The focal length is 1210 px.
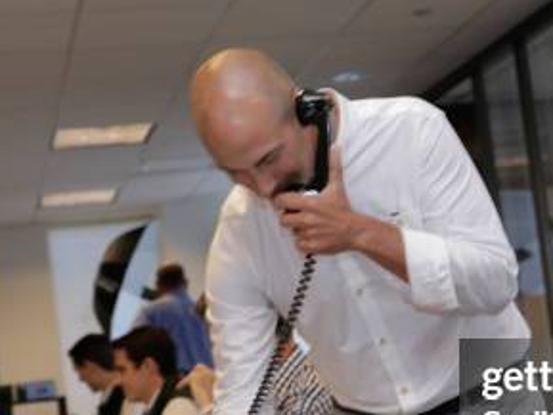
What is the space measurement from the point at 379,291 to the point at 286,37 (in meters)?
4.24

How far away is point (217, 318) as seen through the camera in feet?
7.11

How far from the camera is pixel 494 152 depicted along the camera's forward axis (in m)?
7.31

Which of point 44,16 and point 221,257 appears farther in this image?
point 44,16

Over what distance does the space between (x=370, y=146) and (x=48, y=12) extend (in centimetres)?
350

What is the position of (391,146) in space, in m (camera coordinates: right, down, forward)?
(0.20, -0.11, 2.09)

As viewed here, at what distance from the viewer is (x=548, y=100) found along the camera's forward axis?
651 centimetres

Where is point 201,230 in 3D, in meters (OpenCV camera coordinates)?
(-0.74, 0.23, 12.15)

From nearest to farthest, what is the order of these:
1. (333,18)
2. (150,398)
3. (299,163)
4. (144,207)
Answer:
(299,163), (150,398), (333,18), (144,207)

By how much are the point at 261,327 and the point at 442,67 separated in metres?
5.54

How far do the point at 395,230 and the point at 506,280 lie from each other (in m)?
0.26

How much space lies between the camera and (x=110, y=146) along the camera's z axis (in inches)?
342

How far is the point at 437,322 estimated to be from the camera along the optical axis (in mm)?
2108

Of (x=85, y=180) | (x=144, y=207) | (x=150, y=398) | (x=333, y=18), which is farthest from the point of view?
(x=144, y=207)

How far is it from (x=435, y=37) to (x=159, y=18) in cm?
179

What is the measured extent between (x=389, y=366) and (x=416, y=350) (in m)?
0.06

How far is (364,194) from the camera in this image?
6.90ft

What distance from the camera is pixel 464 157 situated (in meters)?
2.13

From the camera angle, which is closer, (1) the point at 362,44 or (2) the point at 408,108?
(2) the point at 408,108

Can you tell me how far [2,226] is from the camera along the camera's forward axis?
1207cm

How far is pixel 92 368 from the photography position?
6.24 m

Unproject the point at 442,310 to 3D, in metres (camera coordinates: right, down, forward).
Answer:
(0.26, 0.16, 1.87)

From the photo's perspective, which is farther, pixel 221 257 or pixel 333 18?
pixel 333 18
